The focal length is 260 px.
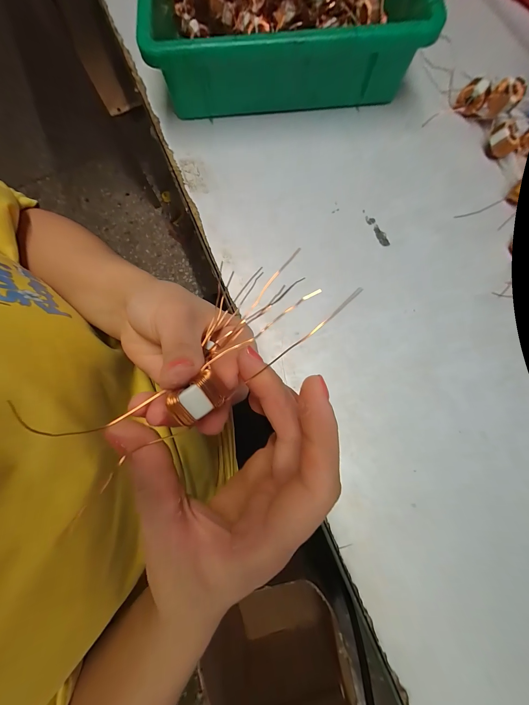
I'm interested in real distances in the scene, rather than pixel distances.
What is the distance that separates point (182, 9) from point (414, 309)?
1.245ft

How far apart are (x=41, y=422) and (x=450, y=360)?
0.962ft

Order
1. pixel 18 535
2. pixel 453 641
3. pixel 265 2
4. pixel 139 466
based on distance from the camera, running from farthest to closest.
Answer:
pixel 265 2 > pixel 453 641 > pixel 18 535 > pixel 139 466

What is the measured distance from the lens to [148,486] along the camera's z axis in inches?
4.07

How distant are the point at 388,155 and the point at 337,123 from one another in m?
0.062

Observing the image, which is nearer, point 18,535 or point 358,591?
point 18,535

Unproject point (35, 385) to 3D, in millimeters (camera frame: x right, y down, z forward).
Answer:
(-138, 20, 154)

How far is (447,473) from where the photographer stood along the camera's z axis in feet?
0.636

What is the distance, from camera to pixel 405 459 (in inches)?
7.70

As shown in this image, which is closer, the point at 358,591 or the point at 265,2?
the point at 358,591

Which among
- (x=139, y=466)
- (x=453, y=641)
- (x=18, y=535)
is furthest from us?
(x=453, y=641)

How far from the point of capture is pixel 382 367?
0.211 m

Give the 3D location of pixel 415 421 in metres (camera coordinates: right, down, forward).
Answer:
(0.118, 0.054, 0.201)

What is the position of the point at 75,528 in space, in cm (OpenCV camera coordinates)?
(-11.4, 10.6, 15.4)

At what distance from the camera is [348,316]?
21.9cm

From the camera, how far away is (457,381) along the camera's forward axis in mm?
205

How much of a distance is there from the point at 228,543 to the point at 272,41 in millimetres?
336

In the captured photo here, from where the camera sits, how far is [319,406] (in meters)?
0.098

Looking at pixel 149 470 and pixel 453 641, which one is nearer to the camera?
pixel 149 470

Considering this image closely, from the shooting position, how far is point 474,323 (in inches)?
8.47

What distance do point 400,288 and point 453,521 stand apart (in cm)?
18.3

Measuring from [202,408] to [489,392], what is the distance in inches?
8.83

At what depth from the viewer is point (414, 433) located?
199 mm
